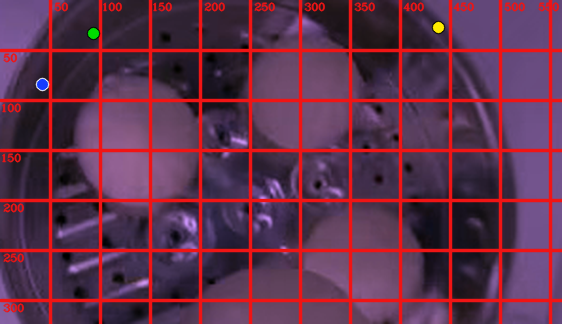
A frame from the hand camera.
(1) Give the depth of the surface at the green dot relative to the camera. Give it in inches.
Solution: 14.9 inches
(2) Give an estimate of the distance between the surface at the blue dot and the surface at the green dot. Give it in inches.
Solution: 2.0 inches
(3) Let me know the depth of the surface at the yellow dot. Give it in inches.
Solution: 15.2 inches
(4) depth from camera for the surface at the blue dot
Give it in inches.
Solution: 13.7 inches
